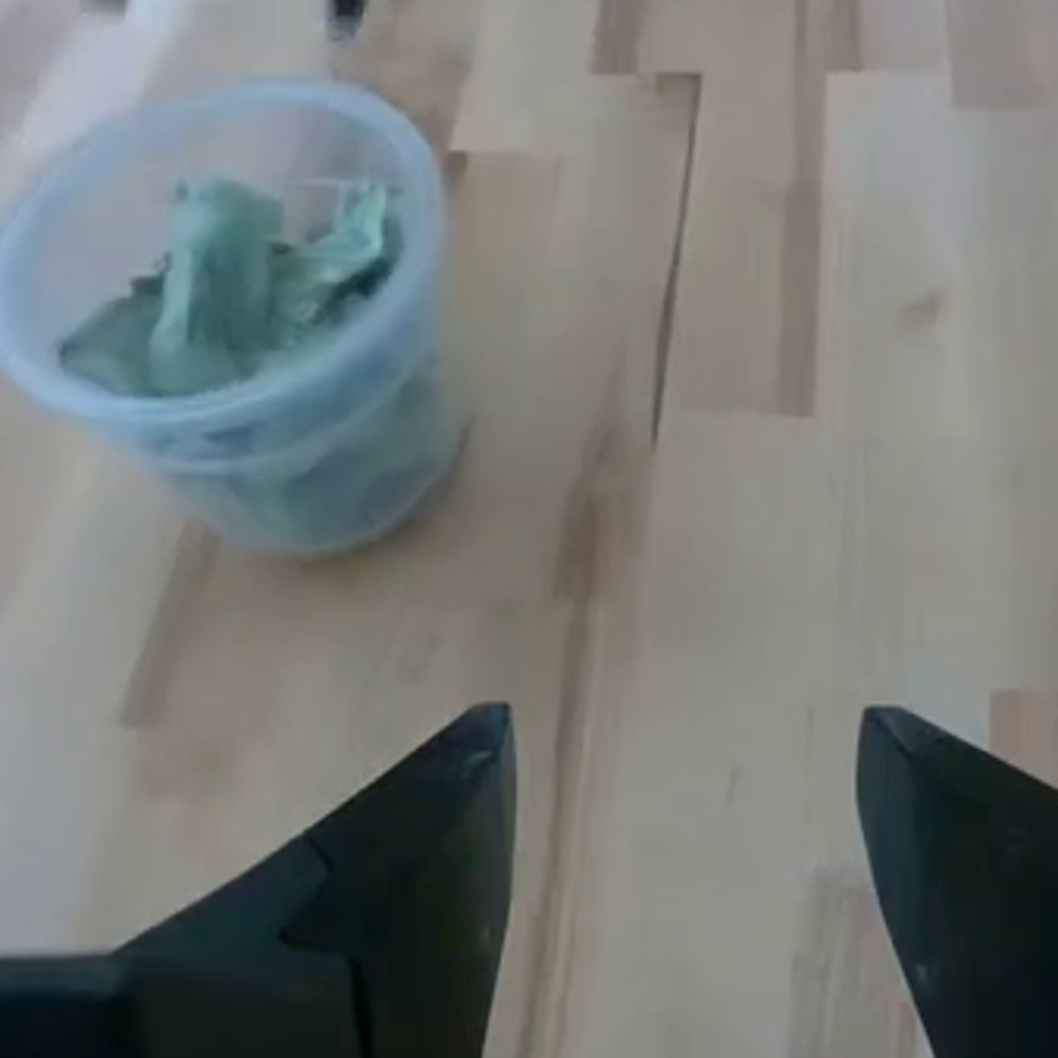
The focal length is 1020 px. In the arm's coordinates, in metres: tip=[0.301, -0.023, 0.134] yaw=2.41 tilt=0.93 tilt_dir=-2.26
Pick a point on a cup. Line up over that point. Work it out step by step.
Cup: pixel (233, 308)
Where the gripper would land: (680, 994)
Error right in the picture ≈ -0.097 m
Error up in the picture ≈ 0.133 m
Picture right, in the arm's axes = (cos(yaw), sin(yaw)) = (cos(2.41), sin(2.41)) = (-0.744, 0.668)
Picture up, in the arm's axes = (-sin(yaw), cos(yaw)) = (-0.668, -0.744)
Move = error right × picture right + error up × picture up = -0.097 × (-0.744, 0.668) + 0.133 × (-0.668, -0.744) = (-0.017, -0.164) m
Goal = tip + move = (0.301, -0.023) + (-0.017, -0.164) = (0.284, -0.187) m
Distance to move = √((-0.017)² + (-0.164)²) = 0.165 m
Lined up already (within 0.02 m)? 0.165 ≥ 0.02, so no
